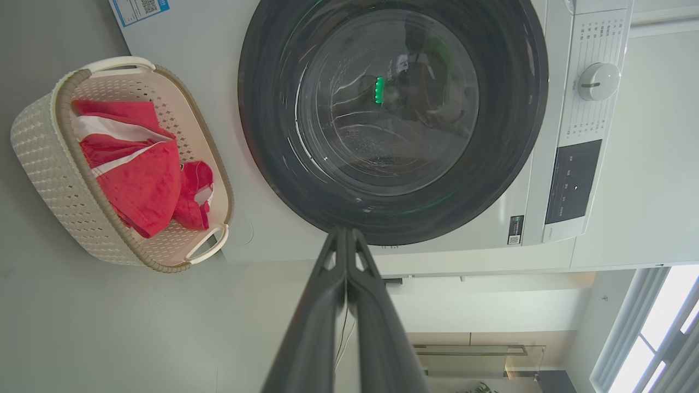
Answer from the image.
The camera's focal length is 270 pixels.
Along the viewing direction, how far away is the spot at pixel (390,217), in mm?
432
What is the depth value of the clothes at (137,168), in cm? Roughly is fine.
32
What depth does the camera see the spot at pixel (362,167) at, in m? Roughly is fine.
0.45
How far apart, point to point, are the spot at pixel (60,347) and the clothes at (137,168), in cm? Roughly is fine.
25
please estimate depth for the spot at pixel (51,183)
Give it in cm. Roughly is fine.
26
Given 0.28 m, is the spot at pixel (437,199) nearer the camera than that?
no
